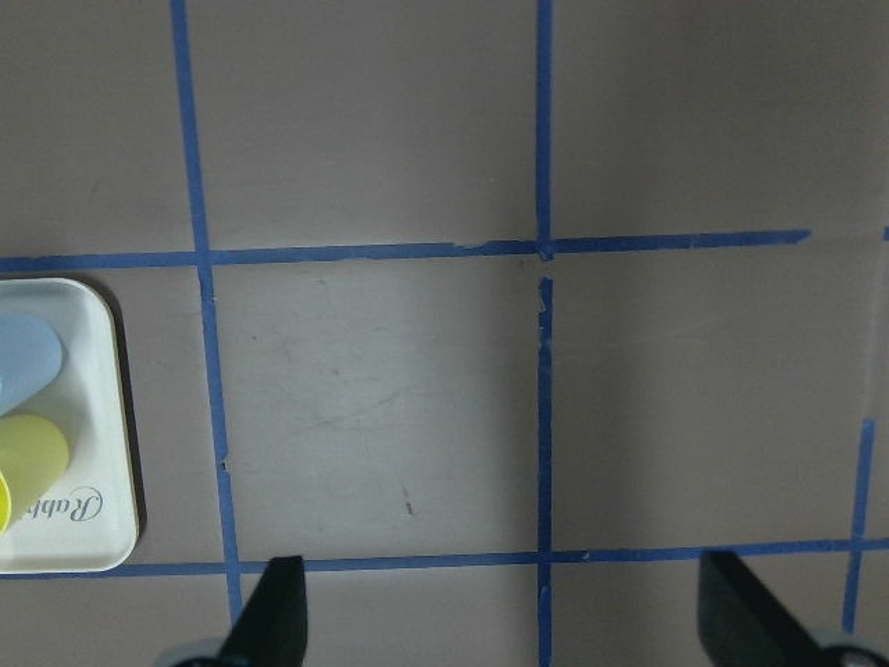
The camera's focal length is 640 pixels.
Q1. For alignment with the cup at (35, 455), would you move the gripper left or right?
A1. Left.

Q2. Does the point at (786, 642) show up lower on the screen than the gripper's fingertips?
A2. Yes.

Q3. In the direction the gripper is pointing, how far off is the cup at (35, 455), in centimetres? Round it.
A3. 28 centimetres.

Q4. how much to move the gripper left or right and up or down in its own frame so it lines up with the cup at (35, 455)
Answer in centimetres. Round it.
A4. 30 centimetres to the left; 6 centimetres down.

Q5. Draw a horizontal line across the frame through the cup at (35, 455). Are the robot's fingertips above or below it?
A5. Below.

